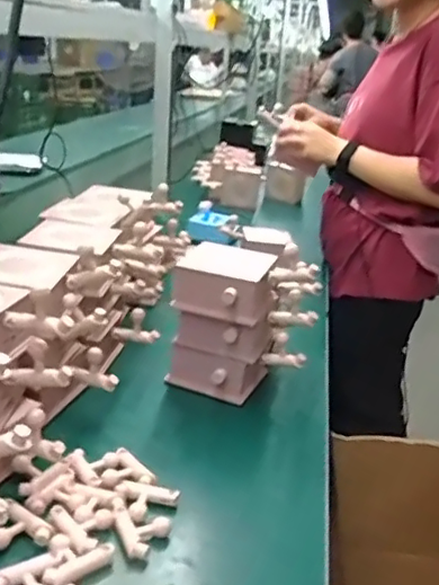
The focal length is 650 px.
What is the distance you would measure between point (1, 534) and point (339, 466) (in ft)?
1.746

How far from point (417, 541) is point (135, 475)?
0.532 meters

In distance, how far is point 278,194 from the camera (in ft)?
6.531

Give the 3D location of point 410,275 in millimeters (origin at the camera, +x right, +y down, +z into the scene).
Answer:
(391, -34, 1330)

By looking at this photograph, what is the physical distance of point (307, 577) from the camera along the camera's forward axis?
61.3 cm

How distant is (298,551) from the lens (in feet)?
2.087

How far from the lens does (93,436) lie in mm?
703

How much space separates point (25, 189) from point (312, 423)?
1144 mm

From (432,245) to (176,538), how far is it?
0.900 metres

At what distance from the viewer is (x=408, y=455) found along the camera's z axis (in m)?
0.908

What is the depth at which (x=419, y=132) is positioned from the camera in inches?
46.19

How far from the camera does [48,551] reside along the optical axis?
1.728ft

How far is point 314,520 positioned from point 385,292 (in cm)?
76.4

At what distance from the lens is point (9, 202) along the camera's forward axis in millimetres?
1665

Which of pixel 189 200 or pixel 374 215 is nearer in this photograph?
pixel 374 215

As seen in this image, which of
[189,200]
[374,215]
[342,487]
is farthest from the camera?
[189,200]

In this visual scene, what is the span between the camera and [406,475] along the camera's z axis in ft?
3.028

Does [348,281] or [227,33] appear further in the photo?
[227,33]

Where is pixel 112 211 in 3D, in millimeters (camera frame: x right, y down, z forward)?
(-154, -115, 934)

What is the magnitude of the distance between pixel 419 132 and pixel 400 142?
40mm

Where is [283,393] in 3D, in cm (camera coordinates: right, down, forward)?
(8.1, 12.9, 82.0)

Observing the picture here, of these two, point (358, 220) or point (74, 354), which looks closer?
point (74, 354)

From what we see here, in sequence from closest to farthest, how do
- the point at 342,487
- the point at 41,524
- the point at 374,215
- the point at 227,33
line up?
the point at 41,524 < the point at 342,487 < the point at 374,215 < the point at 227,33
